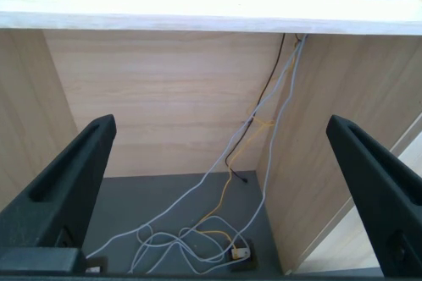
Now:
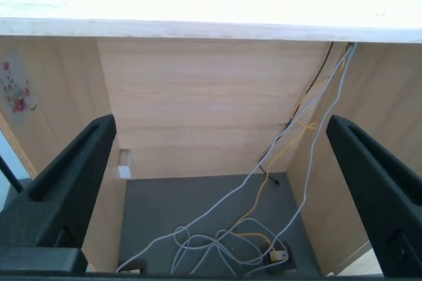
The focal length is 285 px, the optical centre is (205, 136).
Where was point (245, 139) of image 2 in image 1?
[208, 137]
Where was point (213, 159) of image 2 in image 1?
[179, 157]
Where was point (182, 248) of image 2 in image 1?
[144, 245]
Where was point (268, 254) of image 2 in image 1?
[229, 251]
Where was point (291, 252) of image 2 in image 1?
[254, 250]
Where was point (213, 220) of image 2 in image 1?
[178, 218]
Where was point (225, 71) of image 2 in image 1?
[178, 69]
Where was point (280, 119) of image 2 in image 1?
[242, 117]
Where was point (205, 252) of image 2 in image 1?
[166, 250]
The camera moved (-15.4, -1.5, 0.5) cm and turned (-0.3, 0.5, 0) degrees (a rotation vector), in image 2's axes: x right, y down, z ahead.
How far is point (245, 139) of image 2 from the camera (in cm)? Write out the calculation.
In image 1: (208, 137)
Lens distortion: small
Without the rotation = (208, 137) rotated by (0.3, -0.5, 0) degrees = (206, 136)
Parallax in x = 206 − 245 = -39 px
Pixels from centre = 206 − 205 = 1 px
Depth = (focal length × move right − pixels from centre × move ahead) ÷ parallax = (285 × (-15.4) − 1 × 0.5) ÷ (-39) = (-4389 − 0.5) ÷ (-39) = -4389.5 ÷ (-39) = 112.6 cm
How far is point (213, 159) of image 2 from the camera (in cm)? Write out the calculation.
In image 1: (179, 157)
Lens distortion: small
Without the rotation = (179, 157) rotated by (0.3, -0.5, 0) degrees = (177, 156)
Parallax in x = 177 − 213 = -36 px
Pixels from centre = 177 − 205 = -28 px
Depth = (focal length × move right − pixels from centre × move ahead) ÷ parallax = (285 × (-15.4) − (-28) × 0.5) ÷ (-36) = (-4389 − (-14)) ÷ (-36) = -4375 ÷ (-36) = 121.5 cm
